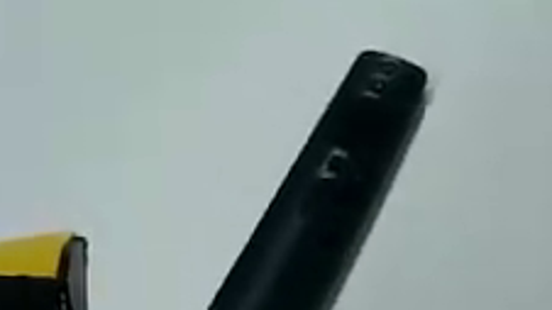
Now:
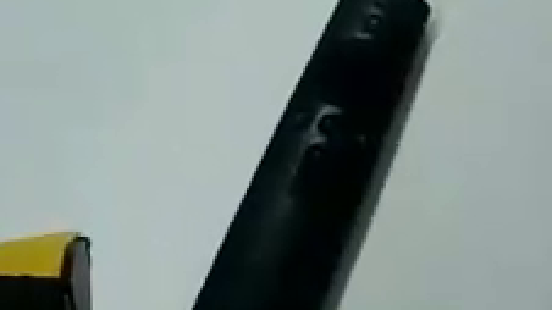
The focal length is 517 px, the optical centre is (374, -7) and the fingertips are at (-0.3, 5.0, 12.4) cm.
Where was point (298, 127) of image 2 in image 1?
[311, 164]
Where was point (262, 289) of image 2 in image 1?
[274, 285]
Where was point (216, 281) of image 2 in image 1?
[236, 278]
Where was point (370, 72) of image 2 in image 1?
[373, 124]
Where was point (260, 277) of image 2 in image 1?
[273, 276]
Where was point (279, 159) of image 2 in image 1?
[295, 187]
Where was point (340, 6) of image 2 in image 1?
[352, 71]
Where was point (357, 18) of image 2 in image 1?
[365, 82]
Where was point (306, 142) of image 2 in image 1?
[318, 176]
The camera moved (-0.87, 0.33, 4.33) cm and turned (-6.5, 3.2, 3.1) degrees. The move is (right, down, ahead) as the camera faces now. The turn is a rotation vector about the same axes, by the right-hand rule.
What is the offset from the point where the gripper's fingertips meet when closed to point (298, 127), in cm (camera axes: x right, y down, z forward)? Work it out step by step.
Match in image 1: (311, 164)
Lens distortion: too large to triangulate
Depth ≈ 17.2 cm
Right of the camera ≈ -2.6 cm
Down from the camera ≈ 4.6 cm
Offset = (right, down, depth) − fingertips = (-2.6, 4.6, 17.2) − (-0.3, 5.0, 12.4) = (-2.3, -0.4, 4.8) cm
Would the fingertips close on that exact spot? no
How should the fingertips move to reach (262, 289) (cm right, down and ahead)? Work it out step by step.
Match in image 1: (274, 285)
Lens distortion: too large to triangulate
Depth ≈ 13.5 cm
Right of the camera ≈ -3.4 cm
Down from the camera ≈ 8.9 cm
Offset = (right, down, depth) − fingertips = (-3.4, 8.9, 13.5) − (-0.3, 5.0, 12.4) = (-3.1, 3.9, 1.1) cm
Would the fingertips close on that exact spot? no
